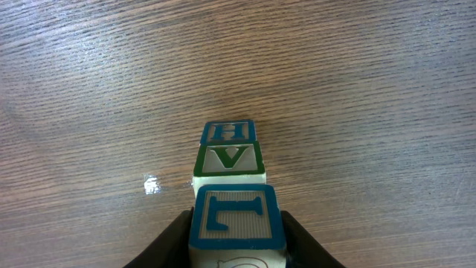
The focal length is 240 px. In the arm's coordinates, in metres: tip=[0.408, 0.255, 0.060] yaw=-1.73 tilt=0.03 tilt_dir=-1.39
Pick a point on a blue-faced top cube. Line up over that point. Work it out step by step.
Blue-faced top cube: pixel (224, 132)
Going straight down, the gripper lands at: (232, 144)
Error right in the picture ≈ -0.005 m
Error up in the picture ≈ 0.016 m
Picture right, in the arm's axes = (cos(yaw), sin(yaw)) = (cos(-1.73), sin(-1.73)) = (-0.159, -0.987)
Picture up, in the arm's axes = (-sin(yaw), cos(yaw)) = (0.987, -0.159)
Move = error right * picture right + error up * picture up = -0.005 * (-0.159, -0.987) + 0.016 * (0.987, -0.159) = (0.017, 0.002) m
Goal = tip + move = (0.408, 0.255) + (0.017, 0.002) = (0.425, 0.257) m
Distance to move = sqrt(0.017^2 + 0.002^2) = 0.017 m
Lined up to begin with (within 0.02 m)? 0.017 < 0.02, so yes
